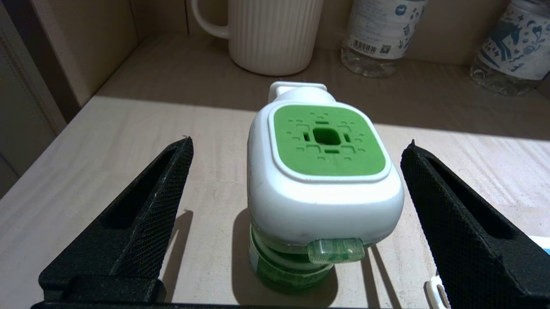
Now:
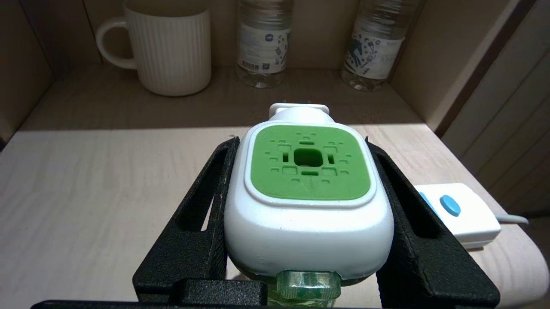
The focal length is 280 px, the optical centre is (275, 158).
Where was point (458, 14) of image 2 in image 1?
out of view
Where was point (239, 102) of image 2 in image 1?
[345, 91]
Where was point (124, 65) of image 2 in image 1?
[217, 33]
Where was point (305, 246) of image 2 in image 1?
moved
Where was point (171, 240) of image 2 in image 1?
on the gripper
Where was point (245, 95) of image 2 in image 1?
[352, 83]
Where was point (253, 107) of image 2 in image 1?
[361, 97]
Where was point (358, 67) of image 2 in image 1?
[505, 62]
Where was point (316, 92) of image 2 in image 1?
[439, 89]
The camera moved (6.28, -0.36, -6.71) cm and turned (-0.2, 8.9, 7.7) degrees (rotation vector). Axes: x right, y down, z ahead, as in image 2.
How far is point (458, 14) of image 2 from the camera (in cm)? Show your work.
Match in image 1: out of view, so can't triangulate
Depth by eye ≈ 31.4 cm
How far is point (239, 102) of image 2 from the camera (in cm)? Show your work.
Match in image 1: (345, 91)
Lens distortion: small
With the camera's turn undone = (345, 91) rotated by (0.2, -8.9, -7.7) degrees = (291, 86)
Disparity in x = 291 - 239 = 52 px
Pixels from centre = 291 - 275 = 16 px
Depth = (focal length · move right - pixels from centre · move ahead) / disparity = (280 · 6.28 - 16 · (-6.71)) / 52 = (1758.4 - (-107.36)) / 52 = 1865.76 / 52 = 35.9 cm
